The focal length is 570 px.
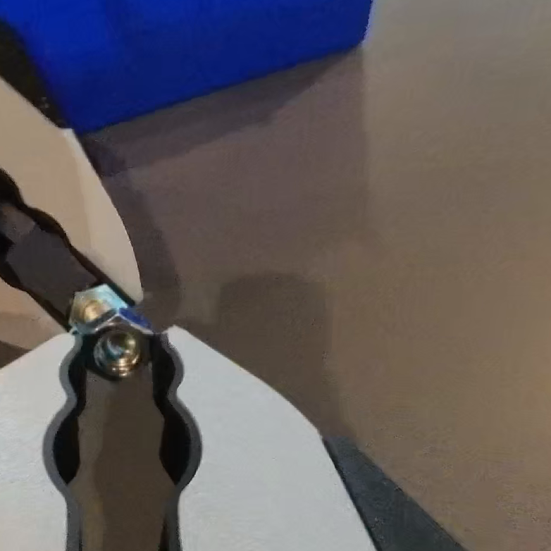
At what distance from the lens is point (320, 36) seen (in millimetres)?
370

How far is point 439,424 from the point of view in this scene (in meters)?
0.231

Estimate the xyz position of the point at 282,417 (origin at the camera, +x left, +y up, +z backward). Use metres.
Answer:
(0.000, -0.025, -0.098)

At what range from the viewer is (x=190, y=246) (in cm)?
29.7

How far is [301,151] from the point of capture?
1.096 ft

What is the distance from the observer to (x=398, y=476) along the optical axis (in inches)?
8.54

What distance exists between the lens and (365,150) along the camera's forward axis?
330mm

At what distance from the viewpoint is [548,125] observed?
330 millimetres

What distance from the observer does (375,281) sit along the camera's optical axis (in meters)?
0.276

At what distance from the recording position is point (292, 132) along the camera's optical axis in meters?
0.345
